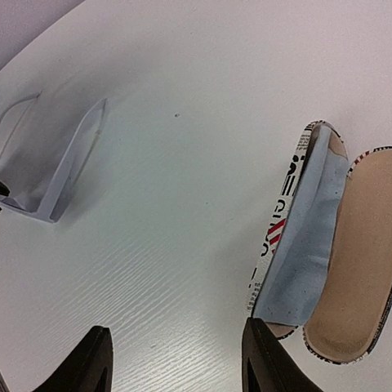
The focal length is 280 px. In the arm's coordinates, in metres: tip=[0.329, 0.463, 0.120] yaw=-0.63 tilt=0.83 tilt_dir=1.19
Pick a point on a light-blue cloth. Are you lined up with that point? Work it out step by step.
Light-blue cloth: pixel (300, 254)
Going straight down, the gripper lands at: (212, 313)
Error right in the image ≈ 0.068 m
Error up in the image ≈ 0.039 m
Image right, in the arm's axes = (cos(yaw), sin(yaw)) = (cos(-0.63), sin(-0.63)) = (0.808, -0.589)
Image up, in the arm's axes = (-sin(yaw), cos(yaw)) = (0.589, 0.808)
Move = error right × image right + error up × image up = 0.068 × (0.808, -0.589) + 0.039 × (0.589, 0.808) = (0.078, -0.009) m
New position = tip + move = (0.329, 0.463) + (0.078, -0.009) = (0.407, 0.454) m
Length of the move = √(0.078² + (-0.009)²) = 0.079 m
Lined up (within 0.02 m)? 0.079 ≥ 0.02, so no
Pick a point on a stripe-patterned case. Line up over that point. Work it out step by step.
Stripe-patterned case: pixel (364, 254)
Going straight down, the gripper lands at: (212, 313)
Error right in the image ≈ 0.114 m
Error up in the image ≈ 0.031 m
Image right, in the arm's axes = (cos(yaw), sin(yaw)) = (cos(-0.63), sin(-0.63)) = (0.808, -0.589)
Image up, in the arm's axes = (-sin(yaw), cos(yaw)) = (0.589, 0.808)
Move = error right × image right + error up × image up = 0.114 × (0.808, -0.589) + 0.031 × (0.589, 0.808) = (0.110, -0.042) m
New position = tip + move = (0.329, 0.463) + (0.110, -0.042) = (0.439, 0.421) m
Length of the move = √(0.110² + (-0.042)²) = 0.118 m
Already lined up (within 0.02 m)? 0.118 ≥ 0.02, so no
